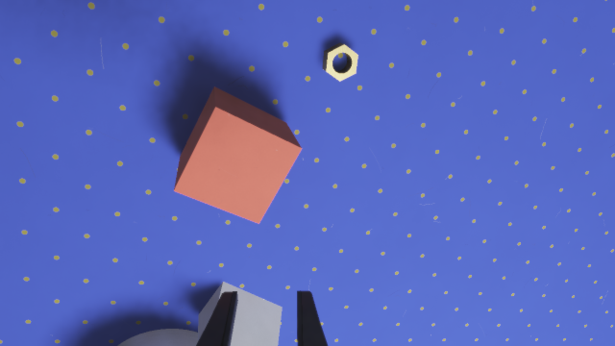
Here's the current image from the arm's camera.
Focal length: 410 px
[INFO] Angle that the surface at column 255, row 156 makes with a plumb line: 90 deg
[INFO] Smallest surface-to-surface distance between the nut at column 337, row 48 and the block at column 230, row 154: 0.041m
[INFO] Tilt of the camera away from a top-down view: 26 deg
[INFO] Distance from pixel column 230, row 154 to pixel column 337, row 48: 0.093m
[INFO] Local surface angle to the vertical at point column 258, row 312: 26 deg
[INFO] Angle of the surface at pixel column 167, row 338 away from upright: 9 deg
